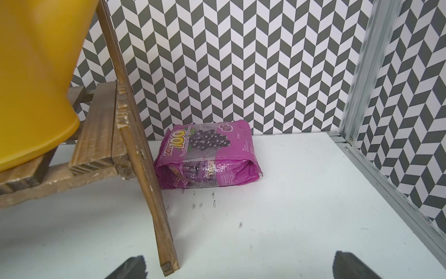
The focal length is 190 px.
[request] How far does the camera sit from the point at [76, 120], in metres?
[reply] 0.149
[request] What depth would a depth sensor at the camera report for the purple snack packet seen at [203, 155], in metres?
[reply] 0.308
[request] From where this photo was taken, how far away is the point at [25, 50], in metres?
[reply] 0.113
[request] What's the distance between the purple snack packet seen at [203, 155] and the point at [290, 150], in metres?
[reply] 0.207
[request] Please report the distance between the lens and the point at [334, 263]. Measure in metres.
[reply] 0.086
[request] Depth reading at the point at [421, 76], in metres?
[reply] 0.319
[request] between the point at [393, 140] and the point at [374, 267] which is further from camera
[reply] point at [393, 140]
